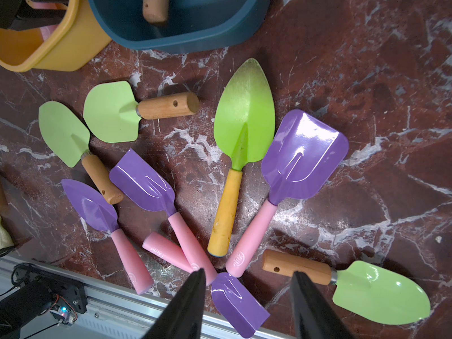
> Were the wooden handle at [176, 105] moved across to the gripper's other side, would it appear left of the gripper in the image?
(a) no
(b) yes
(a)
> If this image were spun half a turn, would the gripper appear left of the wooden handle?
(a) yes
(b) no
(a)
